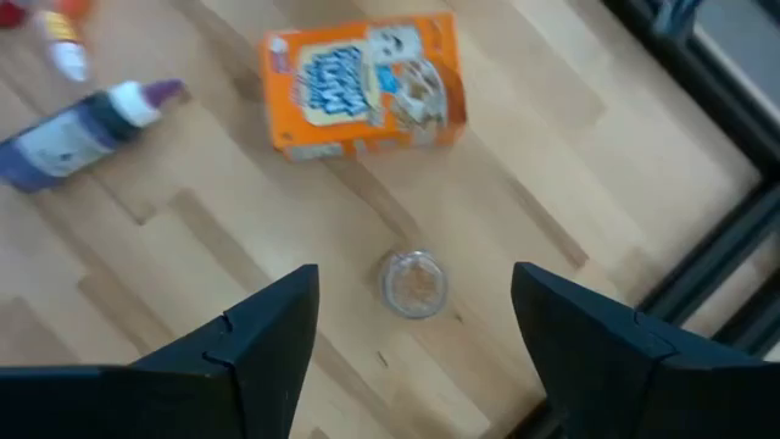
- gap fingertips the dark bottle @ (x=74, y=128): 251 millimeters
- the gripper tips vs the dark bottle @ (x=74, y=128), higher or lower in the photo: lower
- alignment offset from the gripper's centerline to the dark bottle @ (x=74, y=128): 202 millimeters to the left, 21 millimeters up
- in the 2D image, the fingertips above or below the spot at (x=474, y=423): above
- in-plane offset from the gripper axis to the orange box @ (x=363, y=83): 25 millimeters to the left, 46 millimeters up
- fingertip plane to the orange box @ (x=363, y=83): 157 millimeters
